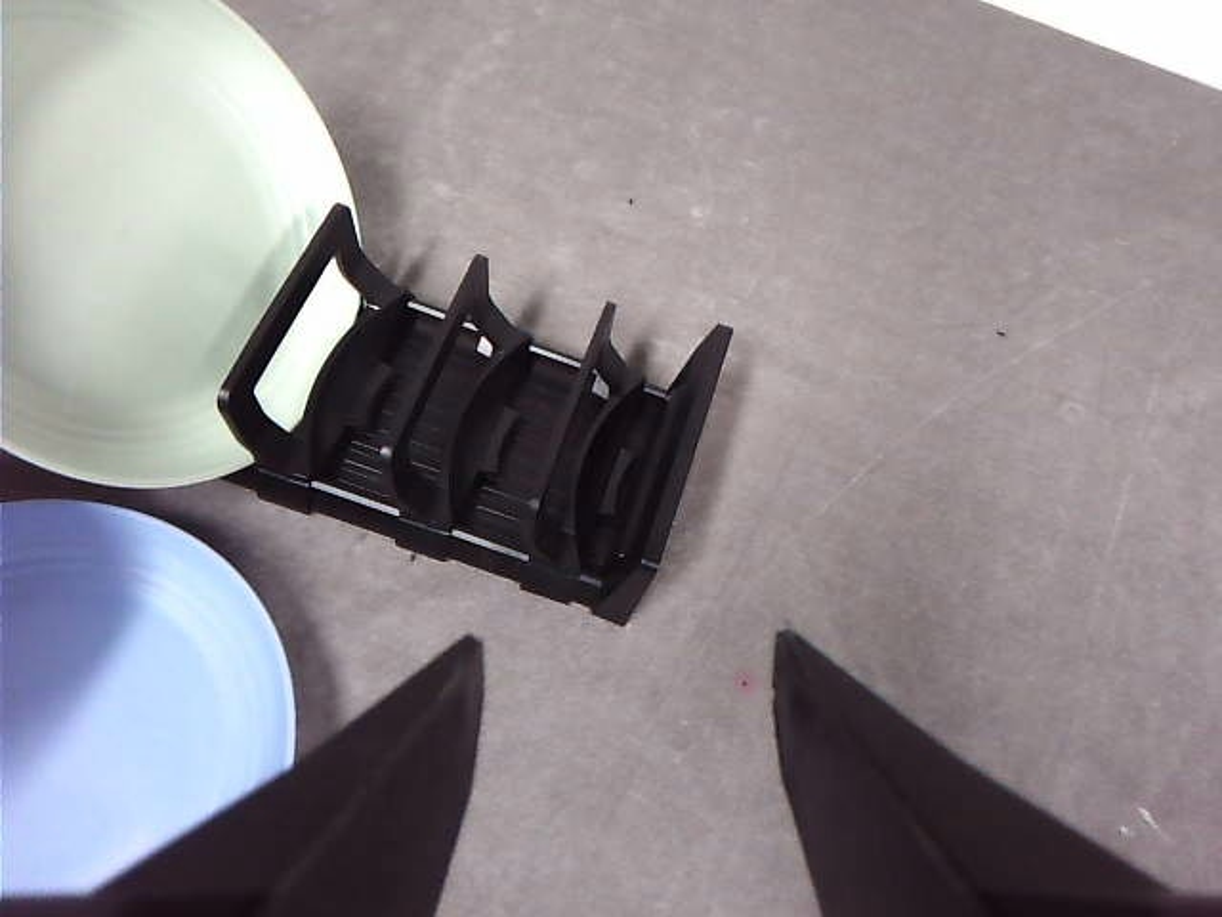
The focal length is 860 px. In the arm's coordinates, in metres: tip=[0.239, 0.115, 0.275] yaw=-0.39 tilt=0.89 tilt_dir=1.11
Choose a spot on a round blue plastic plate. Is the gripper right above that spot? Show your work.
Round blue plastic plate: at (146, 688)
Spot straight below the gripper: (562, 846)
Error right in the image: about -0.164 m
Error up in the image: about 0.051 m
Image right, in the arm's axes = (cos(yaw), sin(yaw)) = (cos(-0.39), sin(-0.39)) = (0.925, -0.380)
Image up, in the arm's axes = (-sin(yaw), cos(yaw)) = (0.380, 0.925)
Move = error right * image right + error up * image up = -0.164 * (0.925, -0.380) + 0.051 * (0.380, 0.925) = (-0.132, 0.109) m
Target = tip + move = (0.239, 0.115) + (-0.132, 0.109) = (0.107, 0.224) m
Distance to move = sqrt((-0.132)^2 + 0.109^2) = 0.171 m
Lined up (within 0.02 m)? 0.171 >= 0.02, so no
